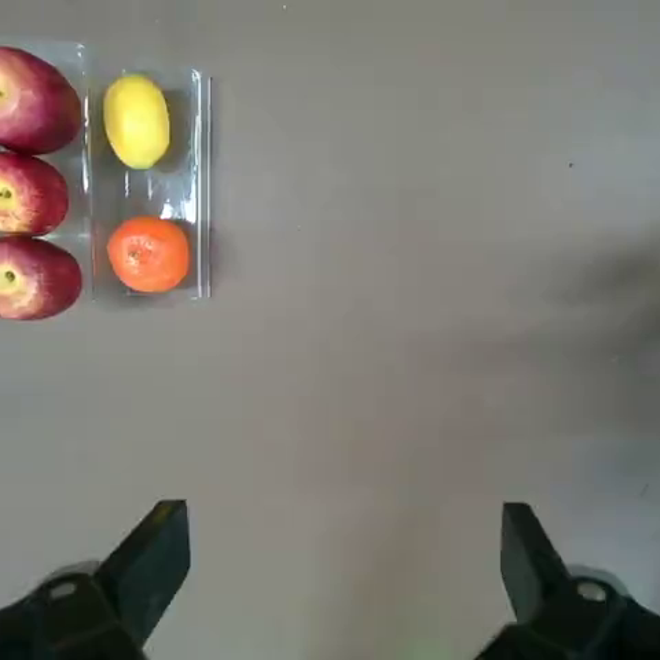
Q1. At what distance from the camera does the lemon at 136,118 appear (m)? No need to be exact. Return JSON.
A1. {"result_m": 0.47}

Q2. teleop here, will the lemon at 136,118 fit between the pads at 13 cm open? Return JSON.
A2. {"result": true}

